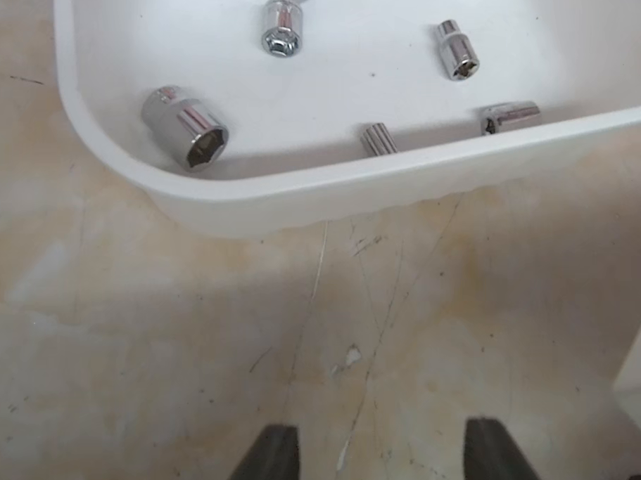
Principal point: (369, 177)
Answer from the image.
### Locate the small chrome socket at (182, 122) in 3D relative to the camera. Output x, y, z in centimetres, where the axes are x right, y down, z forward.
(-7.9, -2.1, 19.2)

